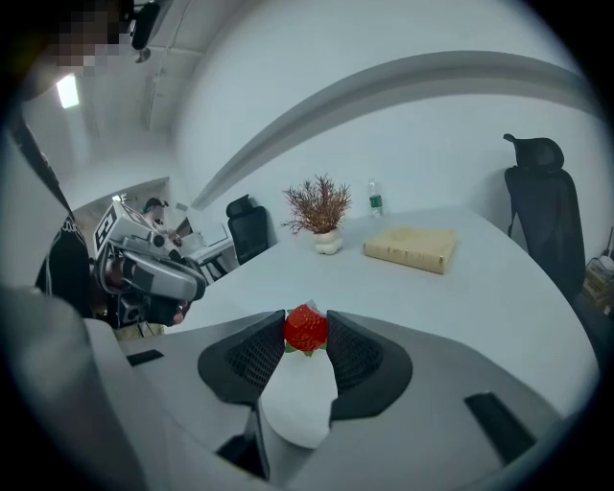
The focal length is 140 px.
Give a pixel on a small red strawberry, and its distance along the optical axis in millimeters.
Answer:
(304, 328), 94 millimeters

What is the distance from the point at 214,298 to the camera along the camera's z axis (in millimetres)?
425

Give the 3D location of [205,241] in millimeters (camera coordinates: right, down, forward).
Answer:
(-1362, -29, 1721)

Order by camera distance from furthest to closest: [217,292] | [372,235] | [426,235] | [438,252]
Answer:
1. [372,235]
2. [217,292]
3. [426,235]
4. [438,252]

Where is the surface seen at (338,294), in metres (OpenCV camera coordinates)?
(0.067, 0.110, 0.296)

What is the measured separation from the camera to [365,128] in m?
0.63

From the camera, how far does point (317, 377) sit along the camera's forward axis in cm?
14.3

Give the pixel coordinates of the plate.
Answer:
(298, 408)

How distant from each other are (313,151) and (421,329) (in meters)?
0.99

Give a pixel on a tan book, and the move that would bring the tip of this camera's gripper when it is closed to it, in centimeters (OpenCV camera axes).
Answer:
[412, 248], offset (24.6, -4.0, 18.1)

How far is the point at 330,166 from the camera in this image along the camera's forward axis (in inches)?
32.59

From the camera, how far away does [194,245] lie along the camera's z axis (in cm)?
183.2

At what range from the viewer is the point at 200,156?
52.53 inches

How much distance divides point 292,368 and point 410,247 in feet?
1.09

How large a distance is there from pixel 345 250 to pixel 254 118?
105.6 cm

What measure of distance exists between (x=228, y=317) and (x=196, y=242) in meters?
2.11

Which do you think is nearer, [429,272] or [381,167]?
[429,272]

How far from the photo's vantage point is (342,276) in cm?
35.5

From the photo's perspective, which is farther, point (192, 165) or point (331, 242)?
point (192, 165)

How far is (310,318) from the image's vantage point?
96mm
